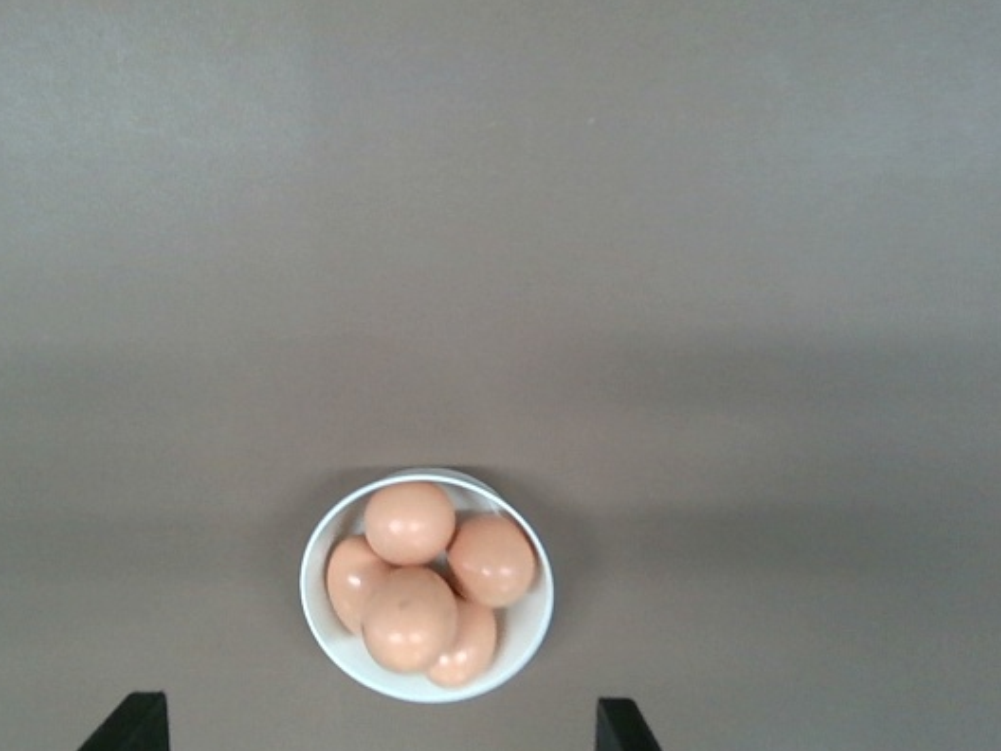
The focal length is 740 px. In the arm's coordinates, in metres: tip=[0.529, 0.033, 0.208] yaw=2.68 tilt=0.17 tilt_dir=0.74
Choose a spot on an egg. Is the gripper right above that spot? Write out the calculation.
Egg: pixel (408, 514)
Spot straight below the gripper: (434, 465)
Gap right in the picture ≈ -0.011 m
Gap up in the picture ≈ -0.017 m
Picture right, in the arm's axes = (cos(yaw), sin(yaw)) = (cos(2.68), sin(2.68)) = (-0.895, 0.445)
Picture up, in the arm's axes = (-sin(yaw), cos(yaw)) = (-0.445, -0.895)
Move = gap right * picture right + gap up * picture up = -0.011 * (-0.895, 0.445) + (-0.017) * (-0.445, -0.895) = (0.017, 0.010) m
Target = tip + move = (0.529, 0.033) + (0.017, 0.010) = (0.546, 0.043) m
Length of the move = sqrt(0.017^2 + 0.010^2) = 0.01972 m
Lined up (within 0.02 m)? 0.01972 < 0.02, so yes
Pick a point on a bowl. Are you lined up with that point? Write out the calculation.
Bowl: pixel (527, 619)
Spot straight below the gripper: (434, 465)
Gap right in the picture ≈ 0.045 m
Gap up in the picture ≈ -0.076 m
Picture right, in the arm's axes = (cos(yaw), sin(yaw)) = (cos(2.68), sin(2.68)) = (-0.895, 0.445)
Picture up, in the arm's axes = (-sin(yaw), cos(yaw)) = (-0.445, -0.895)
Move = gap right * picture right + gap up * picture up = 0.045 * (-0.895, 0.445) + (-0.076) * (-0.445, -0.895) = (-0.006, 0.088) m
Target = tip + move = (0.529, 0.033) + (-0.006, 0.088) = (0.523, 0.121) m
Length of the move = sqrt((-0.006)^2 + 0.088^2) = 0.088 m
Lined up (within 0.02 m)? 0.088 >= 0.02, so no
